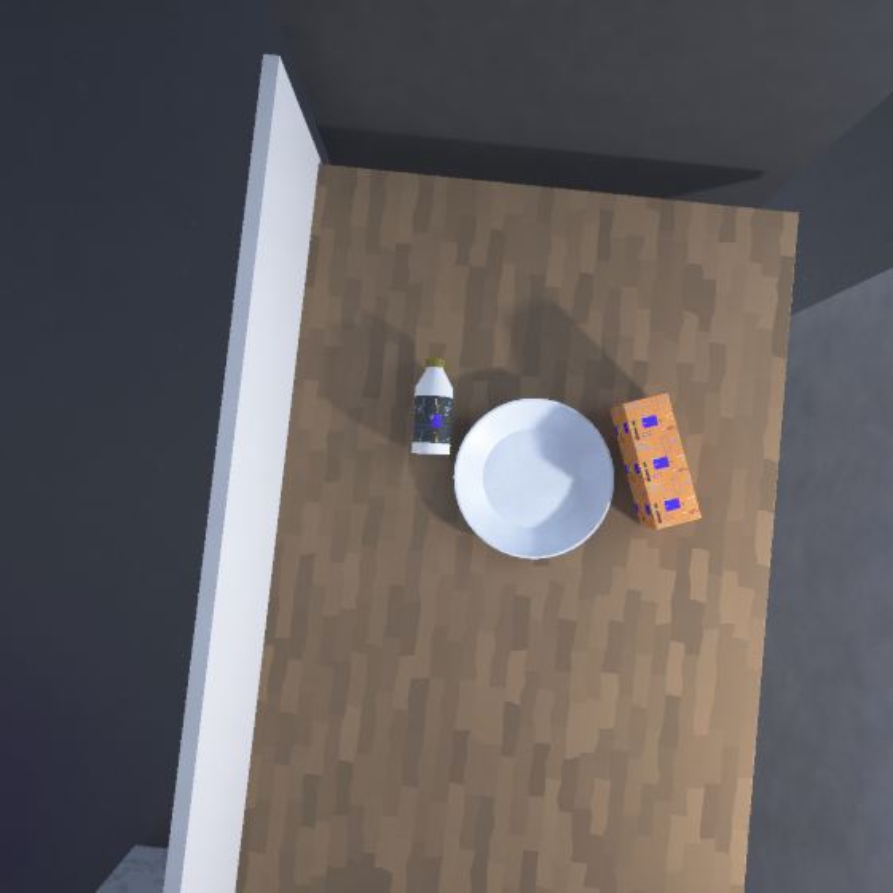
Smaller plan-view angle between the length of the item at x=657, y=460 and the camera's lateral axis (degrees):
76
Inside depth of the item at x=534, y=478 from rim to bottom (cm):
2.7
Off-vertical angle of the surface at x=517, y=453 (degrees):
90
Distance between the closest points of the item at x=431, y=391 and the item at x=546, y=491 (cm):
1.2
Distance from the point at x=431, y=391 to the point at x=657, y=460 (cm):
35.0
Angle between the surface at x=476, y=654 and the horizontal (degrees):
0
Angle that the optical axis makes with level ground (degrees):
87
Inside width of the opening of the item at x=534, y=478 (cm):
24.1
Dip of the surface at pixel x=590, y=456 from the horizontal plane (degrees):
31
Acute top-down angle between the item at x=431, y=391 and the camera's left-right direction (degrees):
87
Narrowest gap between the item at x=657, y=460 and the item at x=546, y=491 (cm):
2.4
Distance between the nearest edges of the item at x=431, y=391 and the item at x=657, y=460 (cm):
25.1
